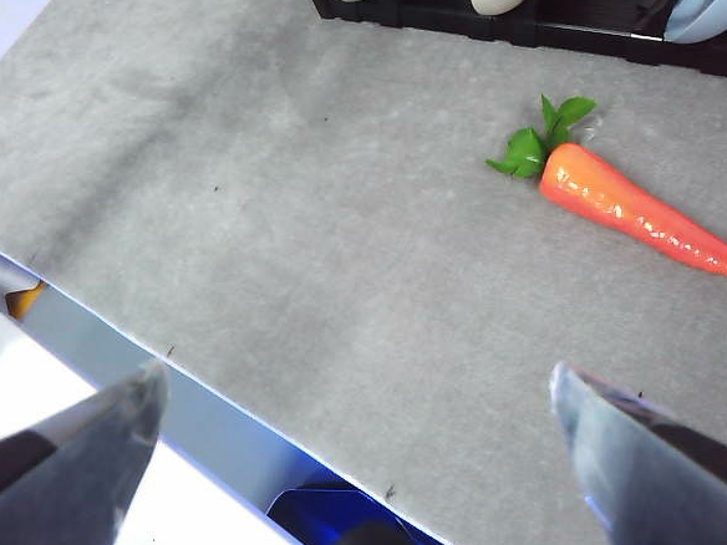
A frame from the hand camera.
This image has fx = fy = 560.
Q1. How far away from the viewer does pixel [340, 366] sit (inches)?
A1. about 16.0 in

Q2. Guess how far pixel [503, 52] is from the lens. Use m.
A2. about 0.478 m

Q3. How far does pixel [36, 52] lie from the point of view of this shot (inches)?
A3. about 29.5 in

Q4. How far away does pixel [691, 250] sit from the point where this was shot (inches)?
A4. about 13.5 in

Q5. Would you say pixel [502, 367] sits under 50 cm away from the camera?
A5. yes

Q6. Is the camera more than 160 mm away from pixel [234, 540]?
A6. yes

